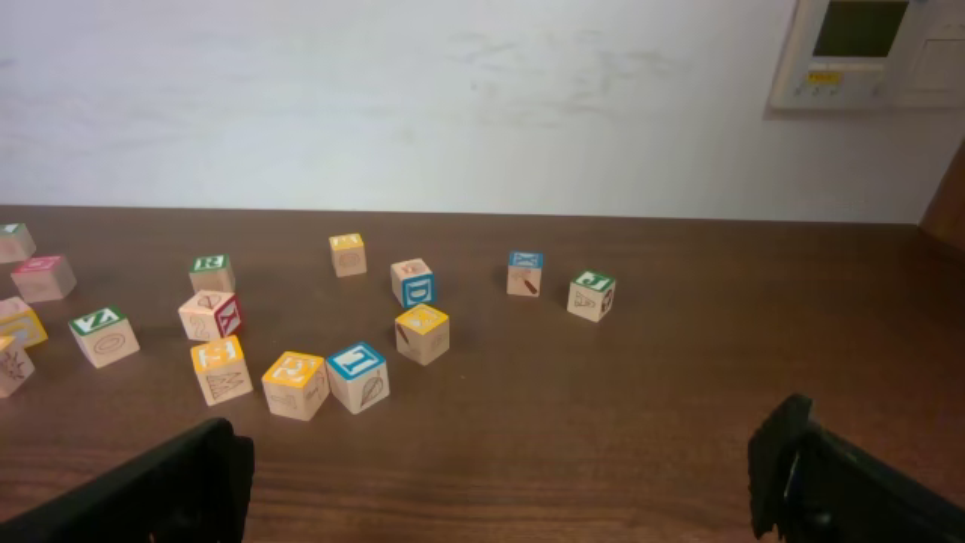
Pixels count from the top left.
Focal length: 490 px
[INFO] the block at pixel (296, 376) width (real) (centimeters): 4.4
